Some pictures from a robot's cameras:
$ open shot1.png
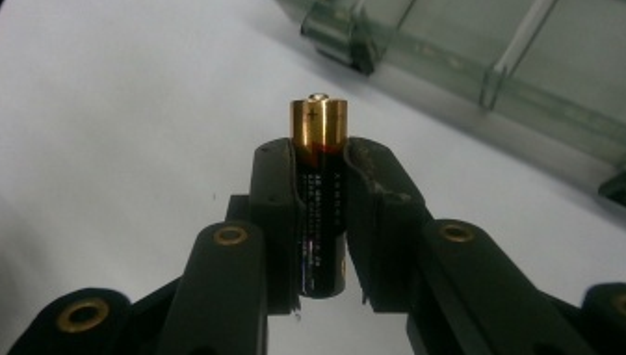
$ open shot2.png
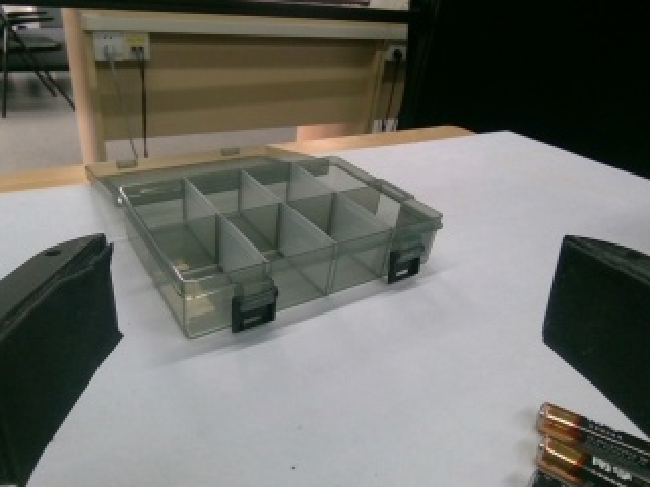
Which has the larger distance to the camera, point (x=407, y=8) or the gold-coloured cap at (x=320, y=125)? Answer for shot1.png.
Point (x=407, y=8), by depth.
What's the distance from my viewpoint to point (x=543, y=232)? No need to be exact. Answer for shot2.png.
The depth is 419 mm.
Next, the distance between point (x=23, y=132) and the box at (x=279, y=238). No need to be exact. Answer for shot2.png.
I'd say 2669 mm.
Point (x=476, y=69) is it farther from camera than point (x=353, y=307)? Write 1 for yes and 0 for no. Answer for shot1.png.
0
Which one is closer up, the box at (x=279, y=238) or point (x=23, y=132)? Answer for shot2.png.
Should be the box at (x=279, y=238).
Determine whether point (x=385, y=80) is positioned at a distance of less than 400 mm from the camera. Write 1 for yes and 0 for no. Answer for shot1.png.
1
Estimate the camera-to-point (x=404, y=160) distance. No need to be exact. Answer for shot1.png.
Approximately 167 mm.
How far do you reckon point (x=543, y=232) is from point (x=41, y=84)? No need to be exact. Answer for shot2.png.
Around 3859 mm.
